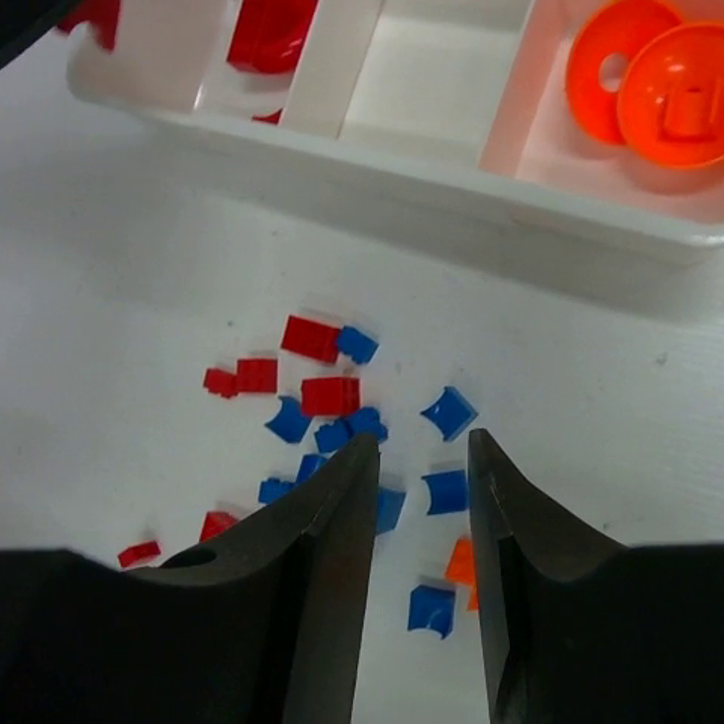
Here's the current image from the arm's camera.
In the direction the gripper is pointing, would moving 40 millimetres take the fingertips beyond the small blue brick seen at <355, 343>?
Answer: no
In the camera image, is the small blue brick seen at <355, 343> up or down from the white tray seen at <426, 101>?
Answer: down
moving the small blue brick seen at <355, 343> right: does that increase its distance from the gripper?
Answer: no
